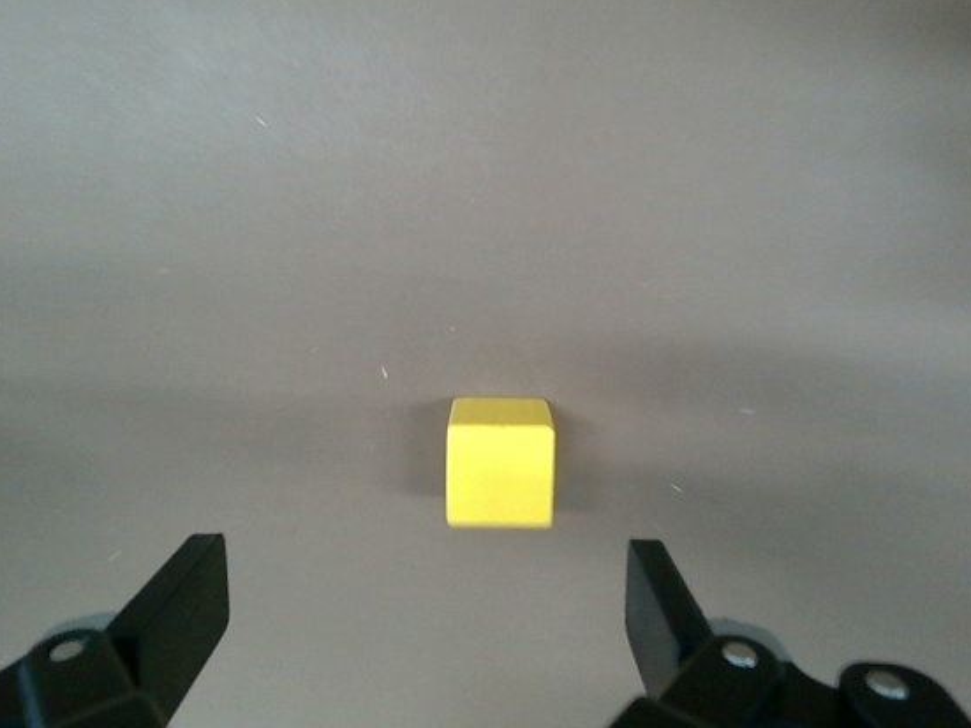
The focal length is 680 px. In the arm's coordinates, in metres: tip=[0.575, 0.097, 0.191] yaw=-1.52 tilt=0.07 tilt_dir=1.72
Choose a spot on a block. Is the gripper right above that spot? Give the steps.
Block: pixel (499, 438)
Going straight down, the gripper lands at: (480, 376)
Gap right in the image ≈ 0.011 m
Gap up in the image ≈ -0.018 m
Image right, in the arm's axes = (cos(yaw), sin(yaw)) = (cos(-1.52), sin(-1.52)) = (0.051, -0.999)
Image up, in the arm's axes = (-sin(yaw), cos(yaw)) = (0.999, 0.051)
Move = gap right × image right + gap up × image up = 0.011 × (0.051, -0.999) + (-0.018) × (0.999, 0.051) = (-0.017, -0.012) m
Goal = tip + move = (0.575, 0.097) + (-0.017, -0.012) = (0.558, 0.085) m
Distance to move = √((-0.017)² + (-0.012)²) = 0.021 m
Lined up (within 0.02 m)? 0.021 ≥ 0.02, so no
